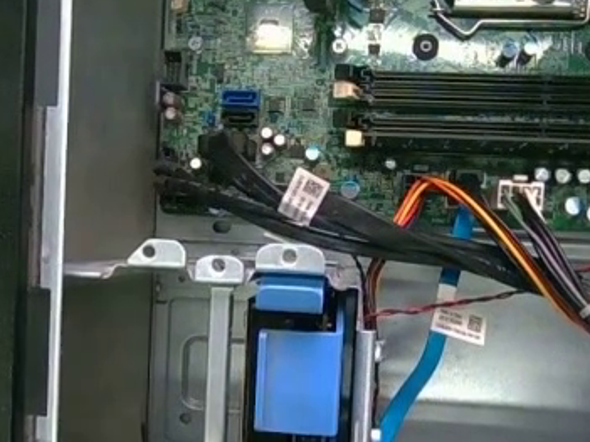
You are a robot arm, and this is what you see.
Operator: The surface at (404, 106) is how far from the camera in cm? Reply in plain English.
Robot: 29.7 centimetres, roughly.
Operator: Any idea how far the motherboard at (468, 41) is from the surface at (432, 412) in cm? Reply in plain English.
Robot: They're about 17.4 centimetres apart.
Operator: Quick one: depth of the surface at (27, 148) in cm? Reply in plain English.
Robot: Close to 16.1 centimetres.
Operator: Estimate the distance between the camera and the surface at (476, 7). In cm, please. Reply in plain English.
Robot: 30.2 centimetres, roughly.
